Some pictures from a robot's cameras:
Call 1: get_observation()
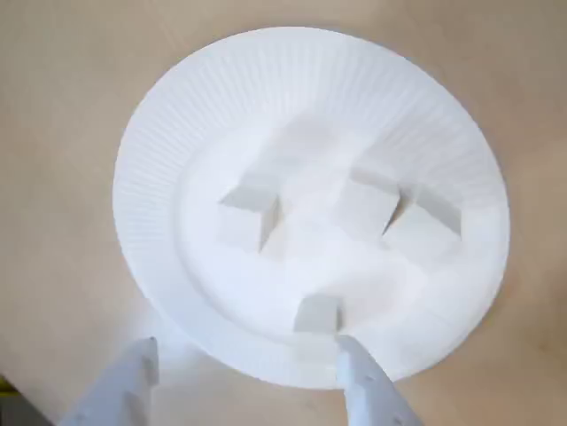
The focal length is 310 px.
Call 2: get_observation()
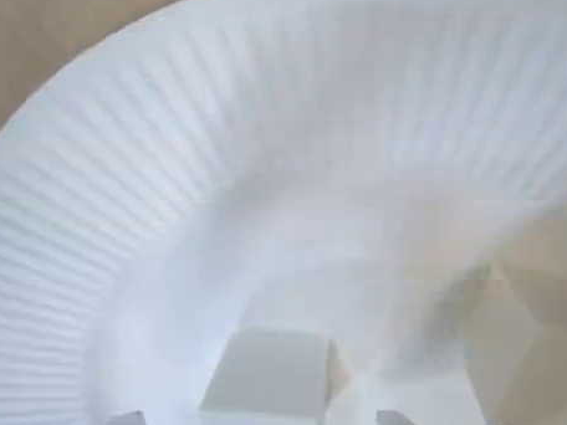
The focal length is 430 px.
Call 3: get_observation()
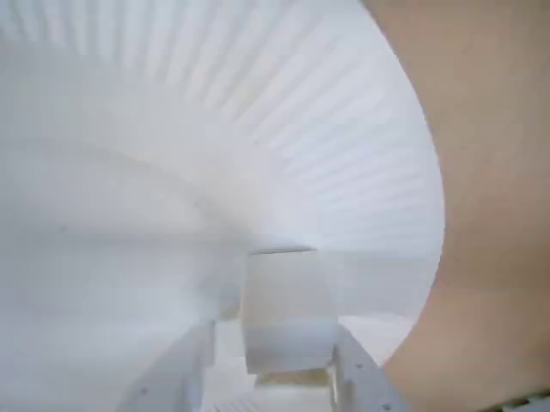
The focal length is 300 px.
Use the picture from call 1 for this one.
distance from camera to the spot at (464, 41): 104 mm
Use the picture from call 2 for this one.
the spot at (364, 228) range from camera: 114 mm
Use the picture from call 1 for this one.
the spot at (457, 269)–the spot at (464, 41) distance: 87 mm
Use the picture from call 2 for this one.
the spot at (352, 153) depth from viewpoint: 108 mm
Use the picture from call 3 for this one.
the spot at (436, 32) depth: 61 mm
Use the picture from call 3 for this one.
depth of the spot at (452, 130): 73 mm
